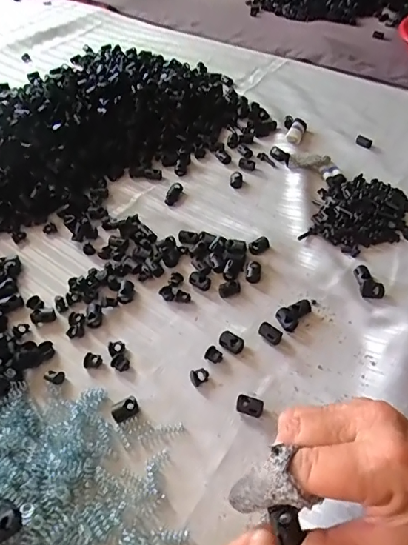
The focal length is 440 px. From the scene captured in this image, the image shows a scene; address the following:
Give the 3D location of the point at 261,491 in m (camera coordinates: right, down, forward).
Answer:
(0.028, 0.106, 0.216)

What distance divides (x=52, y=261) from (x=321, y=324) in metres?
0.268

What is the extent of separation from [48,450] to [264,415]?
15.2cm

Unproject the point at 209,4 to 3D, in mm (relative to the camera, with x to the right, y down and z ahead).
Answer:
(10, -544, 857)

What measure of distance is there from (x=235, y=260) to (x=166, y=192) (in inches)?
5.13

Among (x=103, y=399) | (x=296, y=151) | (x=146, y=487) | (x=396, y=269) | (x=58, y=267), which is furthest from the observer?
(x=296, y=151)

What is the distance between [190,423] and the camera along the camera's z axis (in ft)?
1.074

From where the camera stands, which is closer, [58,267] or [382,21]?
[58,267]

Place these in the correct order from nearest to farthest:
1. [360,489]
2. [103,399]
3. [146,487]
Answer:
[360,489] → [146,487] → [103,399]

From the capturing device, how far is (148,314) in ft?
1.296

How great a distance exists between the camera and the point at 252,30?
0.757 meters

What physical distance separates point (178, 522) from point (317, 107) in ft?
1.696

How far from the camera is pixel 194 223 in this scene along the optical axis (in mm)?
461

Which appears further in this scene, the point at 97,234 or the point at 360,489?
the point at 97,234

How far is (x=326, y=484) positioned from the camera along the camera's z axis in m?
0.200

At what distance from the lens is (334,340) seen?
36.6 centimetres

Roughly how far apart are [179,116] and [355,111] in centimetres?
23.1

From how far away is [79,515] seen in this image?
28.6cm

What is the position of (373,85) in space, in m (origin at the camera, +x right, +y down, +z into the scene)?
(0.234, -0.258, 0.577)

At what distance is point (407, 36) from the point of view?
58.5cm

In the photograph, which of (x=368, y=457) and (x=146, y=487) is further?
(x=146, y=487)

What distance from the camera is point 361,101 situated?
0.565 m

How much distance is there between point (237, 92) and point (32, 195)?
0.332 metres
